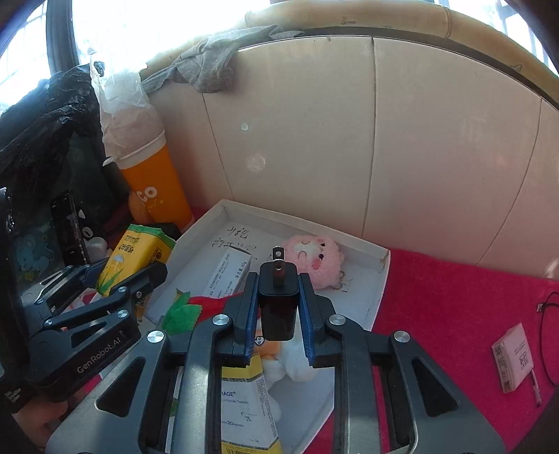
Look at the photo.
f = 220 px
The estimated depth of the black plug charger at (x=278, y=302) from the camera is 96 millimeters.
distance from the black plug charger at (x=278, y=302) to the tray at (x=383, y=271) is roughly 167 millimeters
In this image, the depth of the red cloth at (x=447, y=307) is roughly 185 millimeters.
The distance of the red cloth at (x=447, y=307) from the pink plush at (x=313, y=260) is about 182 millimeters.
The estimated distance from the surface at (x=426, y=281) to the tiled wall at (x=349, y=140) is 195 millimeters.
